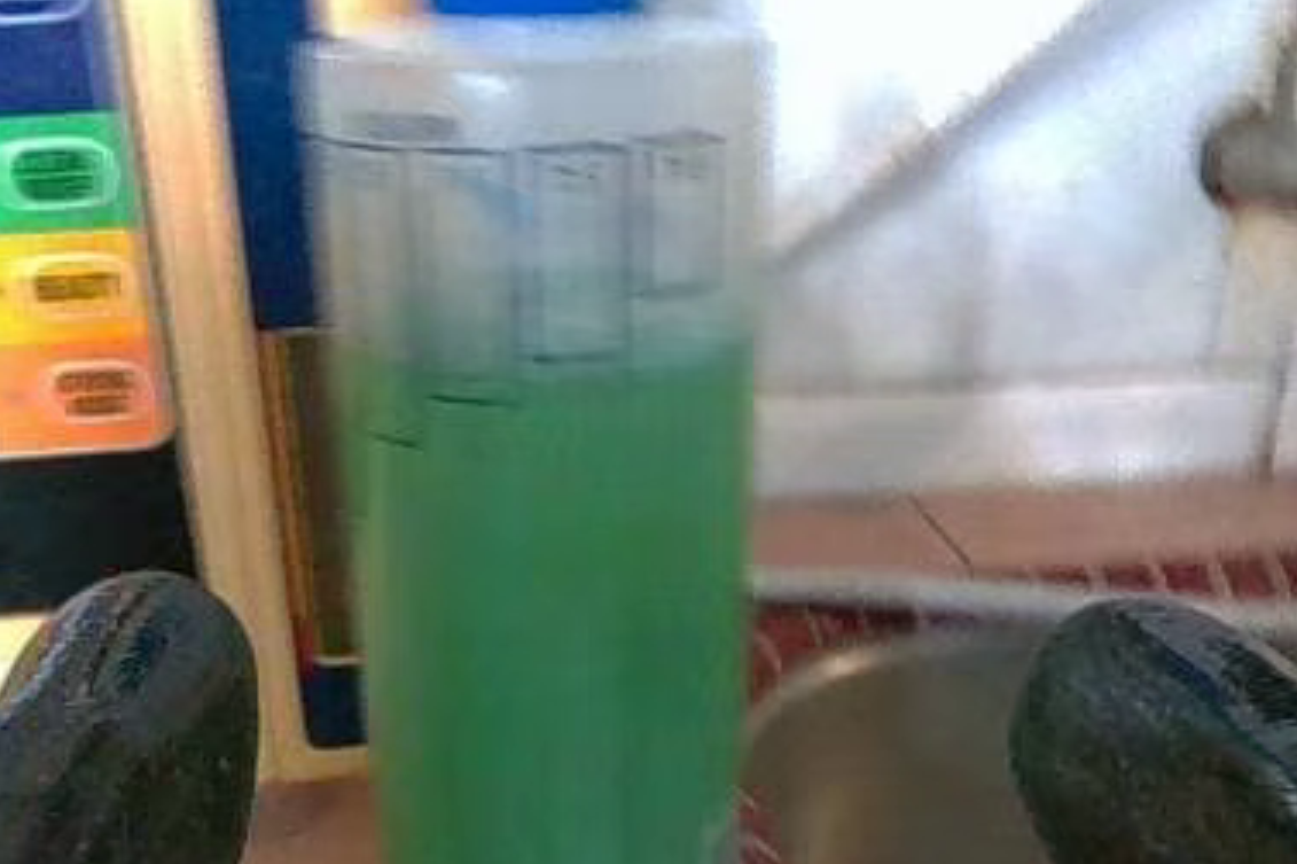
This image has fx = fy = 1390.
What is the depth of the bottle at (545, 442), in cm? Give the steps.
True size ≈ 5.5 cm
Endpoints: (345, 442), (748, 442)
Size in the image = 748 - 345 = 403 px
Distance = focal length · true size / size in the image = 1390 · 5.5 / 403 = 19.0 cm
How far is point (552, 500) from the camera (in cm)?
18.0
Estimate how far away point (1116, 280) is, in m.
0.458
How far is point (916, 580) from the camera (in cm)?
40.9
